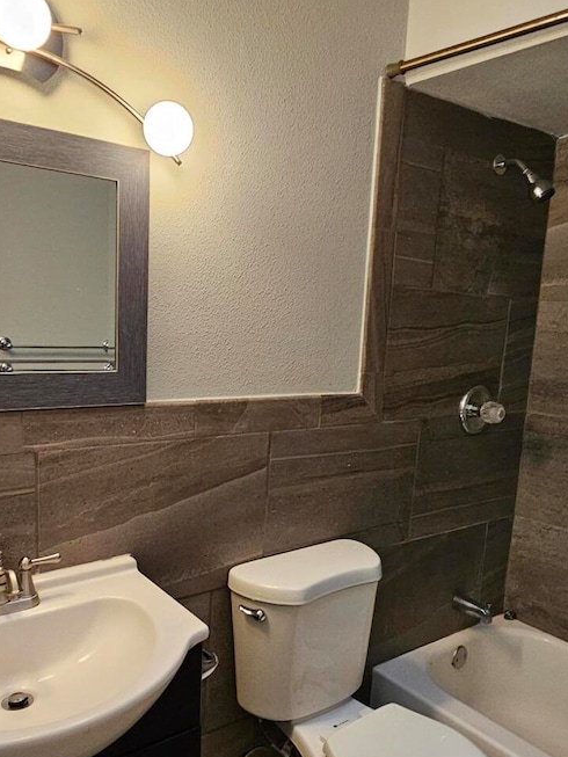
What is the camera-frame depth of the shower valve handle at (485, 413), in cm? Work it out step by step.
Edge pixels: (479, 386), (479, 434)
True span across the line of sight ≈ 16.1 cm
Span in the image = 434 - 386 = 48 px
Focal length ≈ 630 px
Distance = focal length * true span / span in the image = 630 * 16.1 / 48 = 211.3 cm
